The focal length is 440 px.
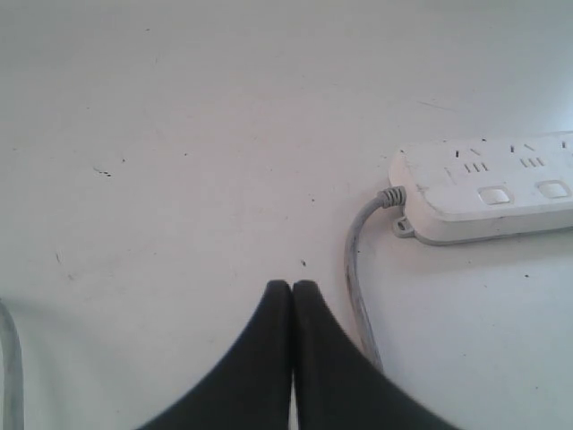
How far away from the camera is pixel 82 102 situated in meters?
0.336

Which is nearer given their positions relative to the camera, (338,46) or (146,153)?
(146,153)

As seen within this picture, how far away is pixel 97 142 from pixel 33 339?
14.2cm

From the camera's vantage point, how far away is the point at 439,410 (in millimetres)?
207

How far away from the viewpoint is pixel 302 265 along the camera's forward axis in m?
0.253

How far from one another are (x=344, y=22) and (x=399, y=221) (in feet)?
0.896

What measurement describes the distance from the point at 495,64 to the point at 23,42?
0.432 metres

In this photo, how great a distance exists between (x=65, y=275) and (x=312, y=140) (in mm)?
186

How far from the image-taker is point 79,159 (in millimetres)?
294

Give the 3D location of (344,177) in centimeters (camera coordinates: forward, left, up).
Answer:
(30.5, -4.1, 1.2)

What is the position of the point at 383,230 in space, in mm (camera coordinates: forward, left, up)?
(277, -62, -22)

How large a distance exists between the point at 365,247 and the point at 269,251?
0.059m

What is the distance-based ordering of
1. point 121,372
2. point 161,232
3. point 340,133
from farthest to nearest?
1. point 340,133
2. point 161,232
3. point 121,372

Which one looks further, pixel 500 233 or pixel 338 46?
pixel 338 46

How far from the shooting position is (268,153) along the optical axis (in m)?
0.315

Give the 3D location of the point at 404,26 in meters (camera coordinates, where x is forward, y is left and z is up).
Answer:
(0.469, -0.126, 0.178)

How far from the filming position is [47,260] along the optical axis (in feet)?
0.793

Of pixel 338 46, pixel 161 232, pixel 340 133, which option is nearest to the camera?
pixel 161 232

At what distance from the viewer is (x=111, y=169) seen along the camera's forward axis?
29.1cm

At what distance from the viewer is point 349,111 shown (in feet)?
1.176

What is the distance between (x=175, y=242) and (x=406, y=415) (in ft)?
0.685

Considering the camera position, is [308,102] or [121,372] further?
[308,102]

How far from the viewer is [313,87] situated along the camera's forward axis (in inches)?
14.86
